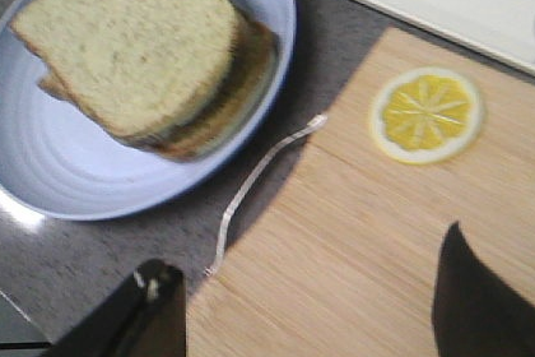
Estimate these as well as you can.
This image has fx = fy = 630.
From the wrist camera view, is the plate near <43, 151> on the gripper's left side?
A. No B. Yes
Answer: B
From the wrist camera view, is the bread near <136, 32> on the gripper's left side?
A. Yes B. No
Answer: A
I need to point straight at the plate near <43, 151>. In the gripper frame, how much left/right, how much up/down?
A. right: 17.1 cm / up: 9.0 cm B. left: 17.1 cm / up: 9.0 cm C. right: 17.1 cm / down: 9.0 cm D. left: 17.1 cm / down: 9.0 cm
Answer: D
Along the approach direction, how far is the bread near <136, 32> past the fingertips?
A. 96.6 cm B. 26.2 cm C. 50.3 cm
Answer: B
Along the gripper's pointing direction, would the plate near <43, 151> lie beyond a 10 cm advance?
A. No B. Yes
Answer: B
